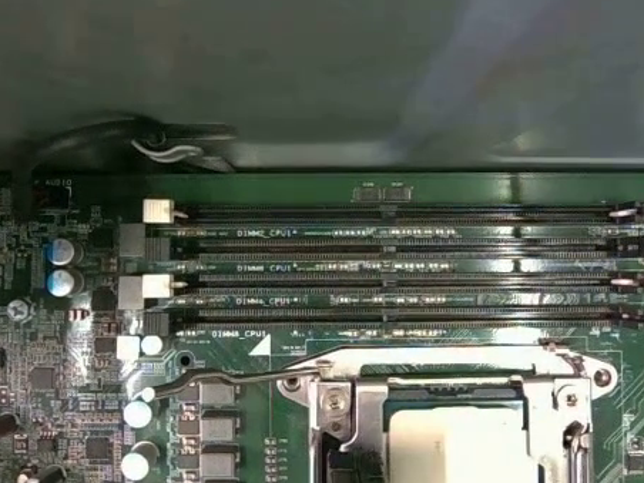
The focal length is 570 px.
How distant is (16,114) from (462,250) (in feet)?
0.40

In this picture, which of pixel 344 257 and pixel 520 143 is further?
pixel 344 257

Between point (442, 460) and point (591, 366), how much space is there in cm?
5.4

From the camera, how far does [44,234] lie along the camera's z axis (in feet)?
0.56

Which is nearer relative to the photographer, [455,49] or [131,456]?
[455,49]

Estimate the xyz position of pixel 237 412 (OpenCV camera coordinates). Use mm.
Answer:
(-25, 51, 168)

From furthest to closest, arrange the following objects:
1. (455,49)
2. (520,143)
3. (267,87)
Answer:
(520,143) > (267,87) > (455,49)

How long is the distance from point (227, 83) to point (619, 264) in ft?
0.42

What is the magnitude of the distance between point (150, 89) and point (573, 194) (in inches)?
5.01

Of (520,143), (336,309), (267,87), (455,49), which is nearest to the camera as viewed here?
(455,49)

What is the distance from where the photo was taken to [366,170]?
0.572 feet

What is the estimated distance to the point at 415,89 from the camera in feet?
0.36

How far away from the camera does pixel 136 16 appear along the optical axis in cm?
7.9

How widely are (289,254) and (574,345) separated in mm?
91

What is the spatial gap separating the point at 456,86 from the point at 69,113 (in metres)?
0.08

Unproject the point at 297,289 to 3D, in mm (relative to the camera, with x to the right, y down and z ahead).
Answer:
(-8, 15, 169)

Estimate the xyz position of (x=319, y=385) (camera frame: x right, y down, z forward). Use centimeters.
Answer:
(-0.1, 4.2, 16.4)

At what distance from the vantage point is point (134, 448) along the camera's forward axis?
16.3 centimetres

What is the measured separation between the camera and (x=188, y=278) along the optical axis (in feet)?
0.54

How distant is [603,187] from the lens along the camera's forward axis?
0.17m

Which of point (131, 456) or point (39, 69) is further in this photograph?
point (131, 456)

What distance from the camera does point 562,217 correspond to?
0.560ft

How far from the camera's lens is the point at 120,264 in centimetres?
16.9
